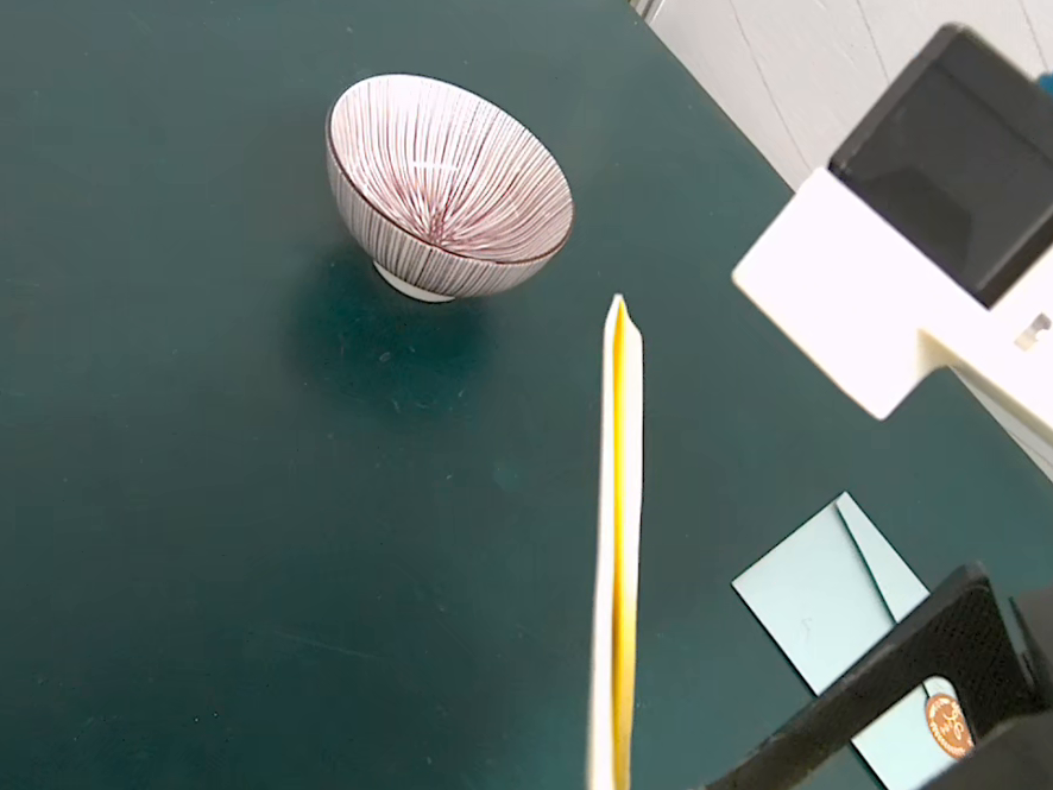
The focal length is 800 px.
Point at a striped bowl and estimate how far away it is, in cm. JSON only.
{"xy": [446, 183], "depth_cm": 39.5}
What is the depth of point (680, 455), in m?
0.398
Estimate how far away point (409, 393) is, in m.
0.342
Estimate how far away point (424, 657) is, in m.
0.280
